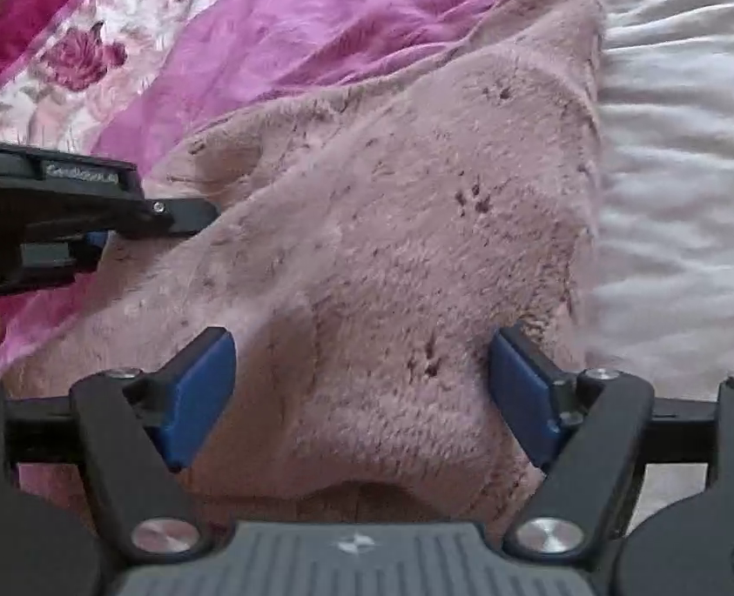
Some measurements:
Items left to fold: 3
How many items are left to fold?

3 items

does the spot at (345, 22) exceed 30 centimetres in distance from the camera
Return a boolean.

true

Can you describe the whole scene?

A soft, dusty-pink piece of fabric lies in the middle, with brighter pink and floral cloth behind it and wrinkled white fabric on the right. An open black gripper with blue pads reaches in from the bottom. Part of another black mechanical device comes in from the left.

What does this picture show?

A robot gripper with blue finger pads is held open over a fuzzy, dusty-pink piece of fabric.

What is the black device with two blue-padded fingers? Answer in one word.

Gripper

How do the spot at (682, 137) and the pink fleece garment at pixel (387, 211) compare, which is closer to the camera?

the pink fleece garment at pixel (387, 211)

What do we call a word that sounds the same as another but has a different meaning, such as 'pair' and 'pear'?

It is called a homophone.

